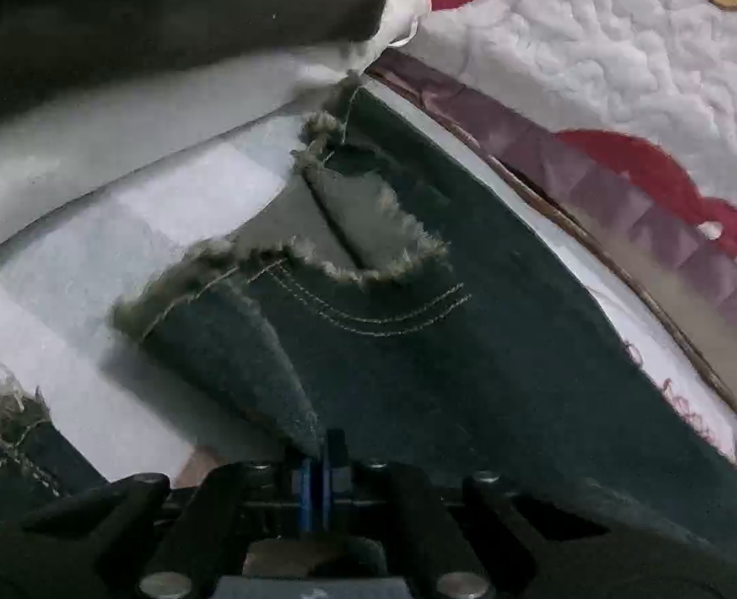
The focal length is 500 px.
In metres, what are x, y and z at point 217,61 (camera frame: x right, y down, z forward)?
(-0.059, -0.098, 0.181)

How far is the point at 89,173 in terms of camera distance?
0.537 feet

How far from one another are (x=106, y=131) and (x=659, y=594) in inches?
7.85

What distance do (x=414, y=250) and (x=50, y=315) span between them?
155 millimetres

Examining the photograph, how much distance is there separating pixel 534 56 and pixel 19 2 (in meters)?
0.325

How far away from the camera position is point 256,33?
18.5cm

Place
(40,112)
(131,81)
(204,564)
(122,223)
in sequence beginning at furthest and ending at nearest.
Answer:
(122,223) > (131,81) > (40,112) > (204,564)

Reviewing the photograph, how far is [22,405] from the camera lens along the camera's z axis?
12.4 cm

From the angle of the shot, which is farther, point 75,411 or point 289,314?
point 289,314

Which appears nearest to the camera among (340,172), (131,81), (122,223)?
(131,81)

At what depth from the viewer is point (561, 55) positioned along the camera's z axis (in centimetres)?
31.4

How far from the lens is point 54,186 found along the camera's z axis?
0.148 meters

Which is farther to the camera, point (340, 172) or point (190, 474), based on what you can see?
point (340, 172)

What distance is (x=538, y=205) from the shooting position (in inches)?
14.82

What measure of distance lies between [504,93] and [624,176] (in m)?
0.114

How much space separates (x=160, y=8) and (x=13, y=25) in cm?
5.7

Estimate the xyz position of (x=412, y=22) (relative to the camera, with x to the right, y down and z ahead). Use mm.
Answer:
(34, -190, 307)

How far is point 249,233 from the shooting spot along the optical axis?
0.685 feet

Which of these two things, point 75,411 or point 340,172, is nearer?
point 75,411

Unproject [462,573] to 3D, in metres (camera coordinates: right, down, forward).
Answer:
(0.014, 0.038, 0.061)

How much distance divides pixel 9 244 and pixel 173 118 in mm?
84

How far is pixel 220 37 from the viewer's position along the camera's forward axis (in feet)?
0.548

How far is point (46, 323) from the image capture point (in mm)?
143
